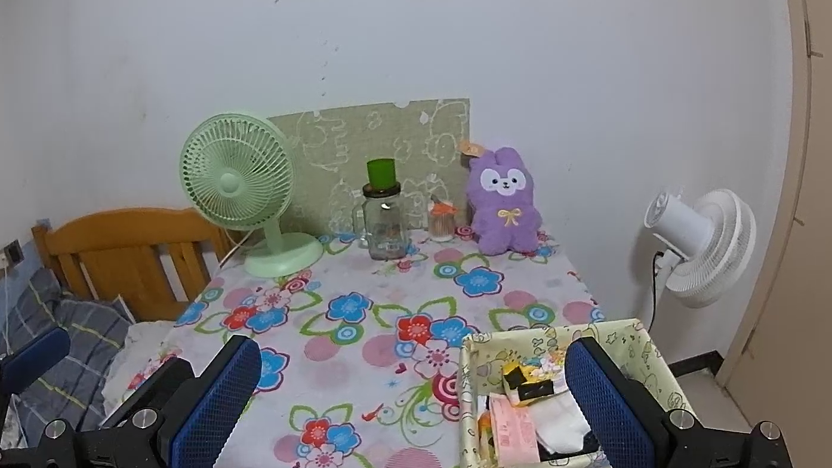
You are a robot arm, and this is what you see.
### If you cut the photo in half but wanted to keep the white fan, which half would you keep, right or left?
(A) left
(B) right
B

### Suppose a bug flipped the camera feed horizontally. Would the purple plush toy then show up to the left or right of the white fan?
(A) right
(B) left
A

